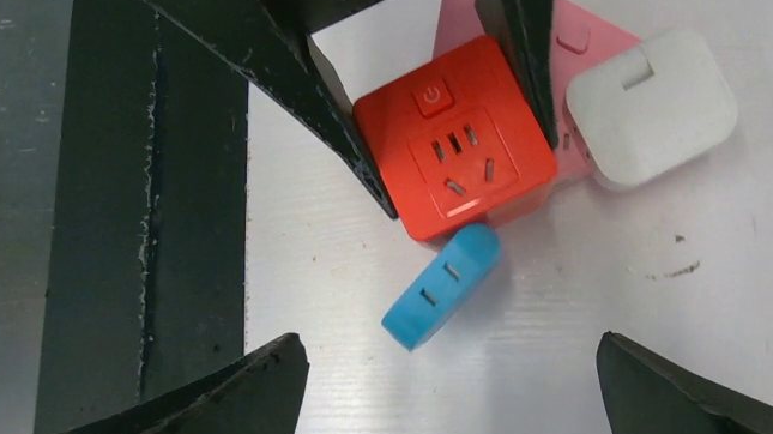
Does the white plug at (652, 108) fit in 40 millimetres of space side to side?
Nope
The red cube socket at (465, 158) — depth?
185 millimetres
